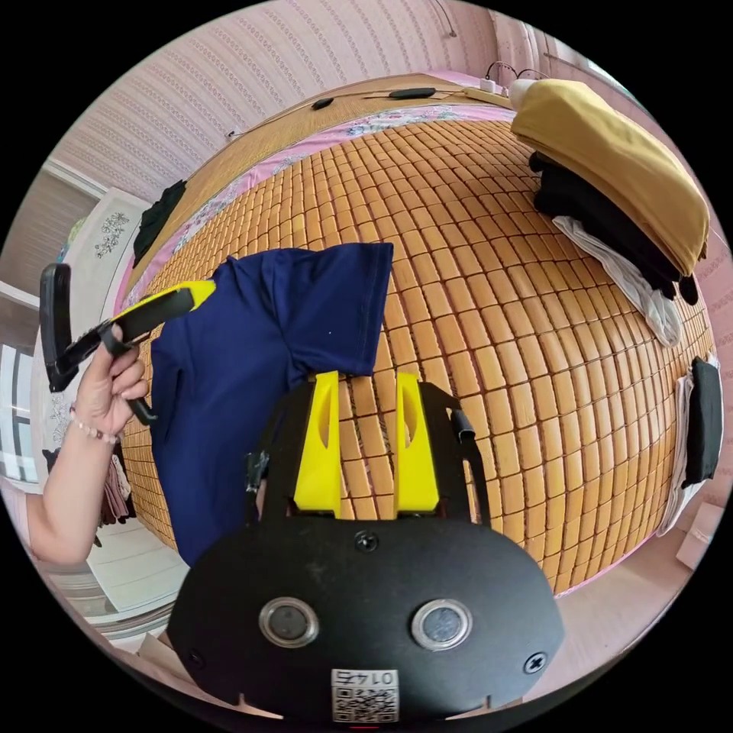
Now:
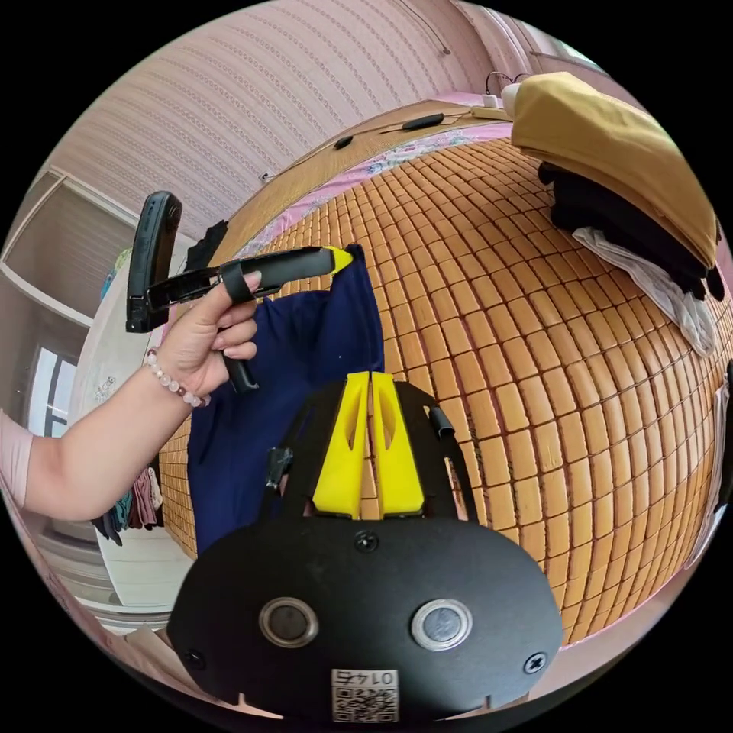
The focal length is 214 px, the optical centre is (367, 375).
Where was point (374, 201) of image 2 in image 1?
[354, 163]
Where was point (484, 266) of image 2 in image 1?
[466, 237]
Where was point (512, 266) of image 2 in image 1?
[493, 240]
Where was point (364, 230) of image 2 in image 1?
[342, 189]
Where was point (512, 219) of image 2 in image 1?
[496, 197]
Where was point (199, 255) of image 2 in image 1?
[154, 218]
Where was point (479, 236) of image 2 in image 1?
[463, 208]
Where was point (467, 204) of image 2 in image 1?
[452, 176]
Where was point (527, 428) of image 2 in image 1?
[504, 387]
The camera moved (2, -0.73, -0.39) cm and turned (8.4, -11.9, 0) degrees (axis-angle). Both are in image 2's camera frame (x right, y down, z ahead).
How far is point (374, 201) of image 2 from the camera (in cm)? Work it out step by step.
In image 1: (354, 163)
Lens distortion: too large to triangulate
Estimated depth ≈ 26.5 cm
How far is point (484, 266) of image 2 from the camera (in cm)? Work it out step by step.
In image 1: (466, 237)
Lens distortion: too large to triangulate
Estimated depth ≈ 16.1 cm
